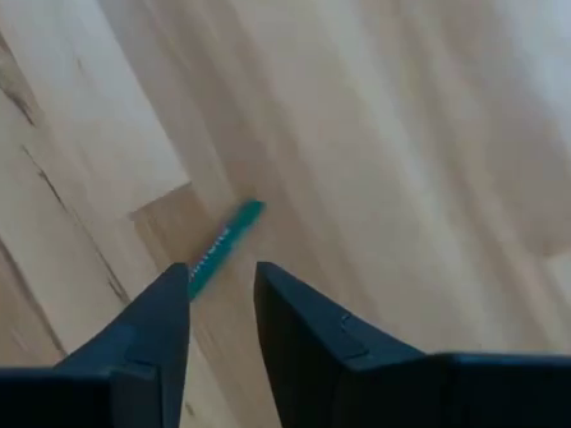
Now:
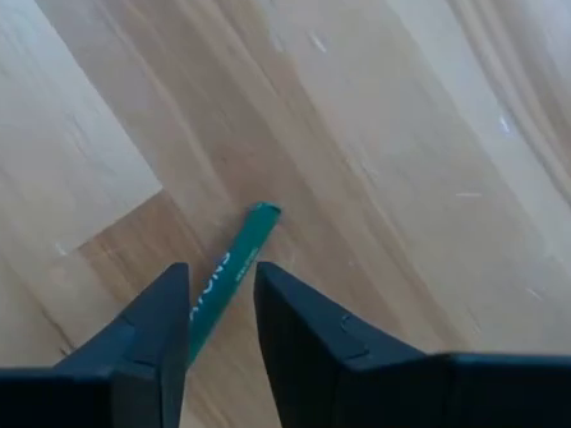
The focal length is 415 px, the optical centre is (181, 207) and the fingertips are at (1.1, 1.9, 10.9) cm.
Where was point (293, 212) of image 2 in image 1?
[271, 204]
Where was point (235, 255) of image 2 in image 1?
[231, 231]
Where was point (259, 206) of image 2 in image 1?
[251, 200]
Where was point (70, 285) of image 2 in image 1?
[123, 242]
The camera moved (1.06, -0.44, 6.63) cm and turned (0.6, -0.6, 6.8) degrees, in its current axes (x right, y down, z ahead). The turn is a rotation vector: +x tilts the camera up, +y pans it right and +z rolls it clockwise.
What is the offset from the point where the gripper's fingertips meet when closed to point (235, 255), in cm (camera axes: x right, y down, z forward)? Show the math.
Match in image 1: (231, 231)
Lens distortion: small
Without the rotation = (231, 231) rotated by (-0.6, 0.6, -6.8) degrees = (238, 229)
Shift in y = 229 - 255 = -26 px
Pixels from centre = 229 - 207 = 22 px
Depth = (focal length * move down - pixels from centre * move ahead) / shift = (415 * (-0.44) - 22 * 6.63) / (-26) = (-182.6 - 145.86) / (-26) = -328.46 / (-26) = 12.6 cm
Right of the camera = (x - centre x) * depth / focal length = (235 - 181) * 12.6 / 415 = 1.6 cm
Down from the camera = (y - centre y) * depth / focal length = (255 - 207) * 12.6 / 415 = 1.5 cm
Offset = (right, down, depth) - fingertips = (1.6, 1.5, 12.6) - (1.1, 1.9, 10.9) = (0.5, -0.4, 1.7) cm
Would the fingertips close on that exact spot? no
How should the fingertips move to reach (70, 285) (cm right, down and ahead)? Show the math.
Match in image 1: (123, 242)
Lens distortion: small
Without the rotation = (123, 242) rotated by (-0.6, 0.6, -6.8) degrees = (132, 253)
Shift in x = 132 - 70 = 62 px
Pixels from centre = 132 - 181 = -49 px
Depth = (focal length * move right - pixels from centre * move ahead) / shift = (415 * 1.06 - (-49) * 6.63) / 62 = (439.9 - (-324.87)) / 62 = 764.77 / 62 = 12.3 cm
Right of the camera = (x - centre x) * depth / focal length = (70 - 181) * 12.3 / 415 = -3.3 cm
Down from the camera = (y - centre y) * depth / focal length = (285 - 207) * 12.3 / 415 = 2.3 cm
Offset = (right, down, depth) - fingertips = (-3.3, 2.3, 12.3) - (1.1, 1.9, 10.9) = (-4.4, 0.4, 1.4) cm
Would the fingertips close on that exact spot? maybe
